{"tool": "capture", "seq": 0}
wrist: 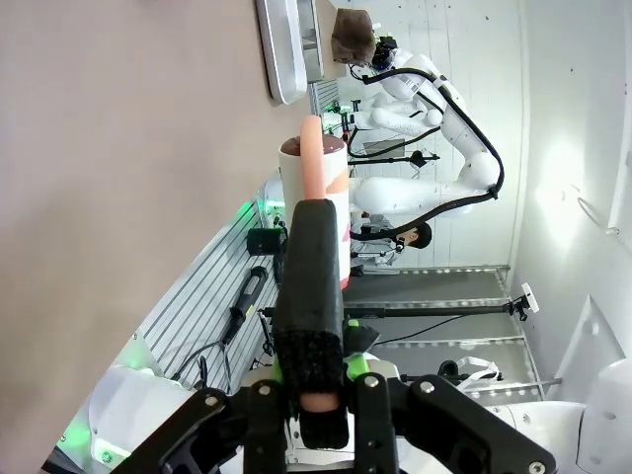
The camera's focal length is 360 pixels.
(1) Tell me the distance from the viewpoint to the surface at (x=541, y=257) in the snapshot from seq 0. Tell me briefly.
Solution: That's 3.27 m.
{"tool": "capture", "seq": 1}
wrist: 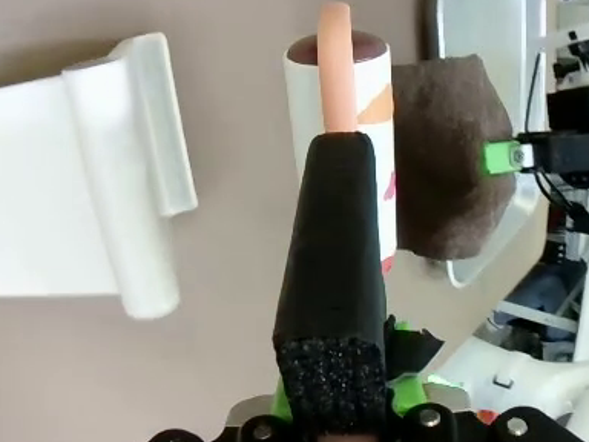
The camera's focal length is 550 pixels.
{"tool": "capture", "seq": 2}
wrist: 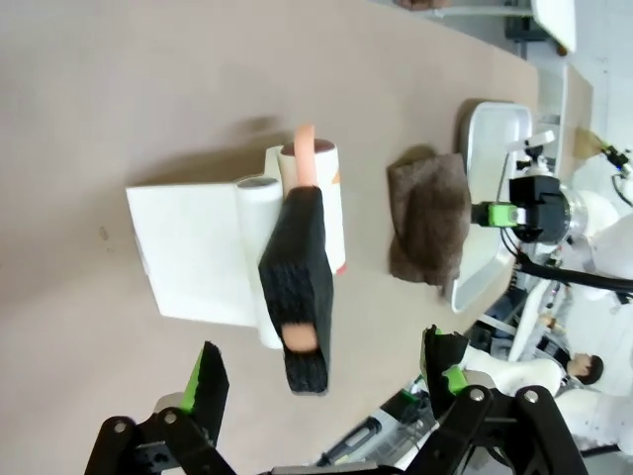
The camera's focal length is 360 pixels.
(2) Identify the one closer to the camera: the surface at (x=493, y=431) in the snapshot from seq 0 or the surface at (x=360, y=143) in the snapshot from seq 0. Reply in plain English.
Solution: The surface at (x=493, y=431) in the snapshot from seq 0, by the look of it.
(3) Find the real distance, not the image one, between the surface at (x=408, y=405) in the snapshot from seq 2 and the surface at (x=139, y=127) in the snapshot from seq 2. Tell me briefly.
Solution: Roughly 0.88 m in a straight line.
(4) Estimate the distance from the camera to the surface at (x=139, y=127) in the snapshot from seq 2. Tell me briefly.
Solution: I'd estimate 0.20 m.
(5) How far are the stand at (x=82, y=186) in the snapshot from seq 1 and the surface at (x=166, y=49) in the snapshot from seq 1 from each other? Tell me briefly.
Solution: Around 0.12 m, point to point.
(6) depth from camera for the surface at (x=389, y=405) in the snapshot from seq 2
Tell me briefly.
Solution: The depth is 0.88 m.
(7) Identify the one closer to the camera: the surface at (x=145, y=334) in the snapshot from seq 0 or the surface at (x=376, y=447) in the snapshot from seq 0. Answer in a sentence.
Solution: The surface at (x=376, y=447) in the snapshot from seq 0 sits closer.
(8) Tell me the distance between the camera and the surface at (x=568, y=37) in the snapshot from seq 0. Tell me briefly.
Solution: Estimated at 2.15 m.
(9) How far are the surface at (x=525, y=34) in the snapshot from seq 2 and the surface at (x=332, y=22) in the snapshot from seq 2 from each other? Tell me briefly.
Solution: About 3.72 m apart.
